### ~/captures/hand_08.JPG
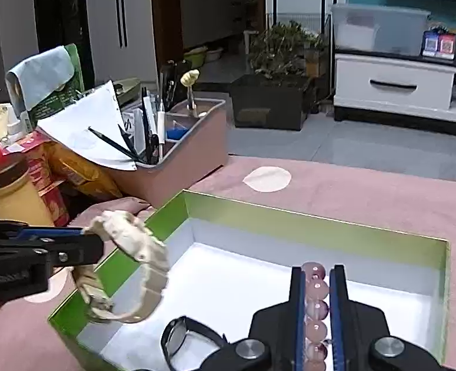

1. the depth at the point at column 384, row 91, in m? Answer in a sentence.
From the viewpoint of this photo, the point at column 384, row 91 is 1.661 metres away.
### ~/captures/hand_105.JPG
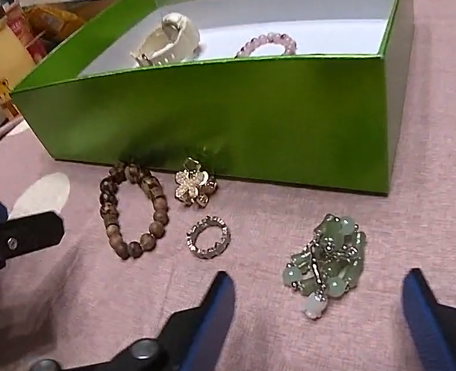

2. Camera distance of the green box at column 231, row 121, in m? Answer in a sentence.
The green box at column 231, row 121 is at a depth of 0.167 metres.
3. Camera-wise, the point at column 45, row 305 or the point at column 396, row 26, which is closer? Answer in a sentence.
Comparing how far the point at column 45, row 305 and the point at column 396, row 26 are from the camera, the nearer is the point at column 396, row 26.
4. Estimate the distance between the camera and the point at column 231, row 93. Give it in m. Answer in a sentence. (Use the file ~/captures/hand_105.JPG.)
The point at column 231, row 93 appears at a camera distance of 0.154 metres.
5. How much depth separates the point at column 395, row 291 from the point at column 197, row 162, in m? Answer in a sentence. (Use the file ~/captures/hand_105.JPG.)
Depth-wise, the point at column 197, row 162 exceeds the point at column 395, row 291 by 0.067 metres.
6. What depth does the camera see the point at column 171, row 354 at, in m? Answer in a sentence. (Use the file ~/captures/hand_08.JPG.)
The distance from the camera to the point at column 171, row 354 is 0.289 metres.
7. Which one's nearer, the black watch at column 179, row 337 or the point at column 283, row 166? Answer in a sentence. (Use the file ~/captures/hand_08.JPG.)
Weighing the black watch at column 179, row 337 against the point at column 283, row 166 for camera distance, the nearer is the black watch at column 179, row 337.
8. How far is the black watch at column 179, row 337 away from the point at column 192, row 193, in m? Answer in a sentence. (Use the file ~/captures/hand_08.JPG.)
distance from the black watch at column 179, row 337 to the point at column 192, row 193 is roughly 0.153 metres
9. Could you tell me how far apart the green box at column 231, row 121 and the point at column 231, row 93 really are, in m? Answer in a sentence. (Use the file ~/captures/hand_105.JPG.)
The green box at column 231, row 121 and the point at column 231, row 93 sit about 0.017 metres from each other.
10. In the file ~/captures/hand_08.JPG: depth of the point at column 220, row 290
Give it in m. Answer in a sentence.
The depth of the point at column 220, row 290 is 0.360 metres.
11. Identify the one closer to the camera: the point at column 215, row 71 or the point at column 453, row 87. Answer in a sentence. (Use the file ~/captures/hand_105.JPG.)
Between the point at column 215, row 71 and the point at column 453, row 87, the one that comes first in depth is the point at column 215, row 71.
